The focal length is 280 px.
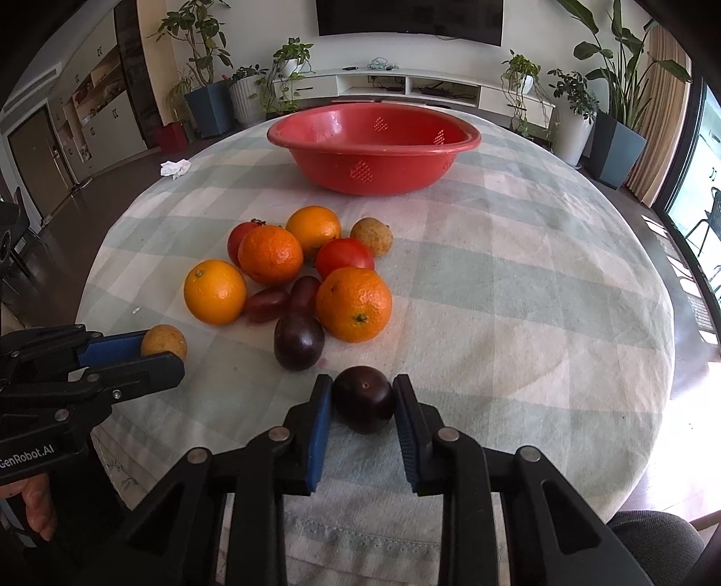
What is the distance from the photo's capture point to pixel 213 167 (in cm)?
30.0

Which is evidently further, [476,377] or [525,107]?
[525,107]

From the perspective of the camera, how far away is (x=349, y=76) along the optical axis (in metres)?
1.544

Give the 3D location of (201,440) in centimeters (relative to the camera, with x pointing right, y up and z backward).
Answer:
(-8.1, -6.4, -11.2)

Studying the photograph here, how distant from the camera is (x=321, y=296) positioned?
0.131 metres

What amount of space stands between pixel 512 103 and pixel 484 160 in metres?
1.708

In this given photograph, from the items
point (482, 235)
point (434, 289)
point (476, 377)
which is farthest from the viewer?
point (482, 235)

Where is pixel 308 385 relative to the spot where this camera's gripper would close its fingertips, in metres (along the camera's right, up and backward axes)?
(-0.028, 0.000, -0.005)

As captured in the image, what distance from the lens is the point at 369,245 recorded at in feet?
0.552

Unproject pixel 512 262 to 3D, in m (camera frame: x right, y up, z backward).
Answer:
(0.110, 0.037, -0.179)

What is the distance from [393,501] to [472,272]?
0.475ft

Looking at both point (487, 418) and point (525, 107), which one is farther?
point (525, 107)

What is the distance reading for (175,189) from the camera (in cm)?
28.0

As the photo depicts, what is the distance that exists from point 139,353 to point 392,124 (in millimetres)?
339

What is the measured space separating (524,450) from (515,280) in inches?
5.19

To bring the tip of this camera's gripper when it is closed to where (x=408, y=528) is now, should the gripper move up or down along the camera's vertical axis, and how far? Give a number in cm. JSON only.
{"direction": "down", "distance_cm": 5.4}

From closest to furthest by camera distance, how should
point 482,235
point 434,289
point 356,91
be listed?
point 434,289 < point 482,235 < point 356,91

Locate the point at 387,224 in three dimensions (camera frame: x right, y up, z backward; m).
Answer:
(0.020, 0.069, -0.206)

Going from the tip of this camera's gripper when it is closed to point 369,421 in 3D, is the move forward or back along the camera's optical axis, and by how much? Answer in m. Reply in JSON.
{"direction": "back", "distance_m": 0.023}

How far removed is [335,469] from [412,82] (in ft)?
7.499

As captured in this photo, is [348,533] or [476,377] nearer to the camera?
[348,533]

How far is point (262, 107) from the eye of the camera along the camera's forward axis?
1699mm

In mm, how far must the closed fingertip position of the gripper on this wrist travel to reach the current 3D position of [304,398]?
30

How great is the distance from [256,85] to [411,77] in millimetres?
1202

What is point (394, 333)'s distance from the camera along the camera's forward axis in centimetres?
15.0

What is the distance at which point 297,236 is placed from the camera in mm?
164

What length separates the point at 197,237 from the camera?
0.212 metres
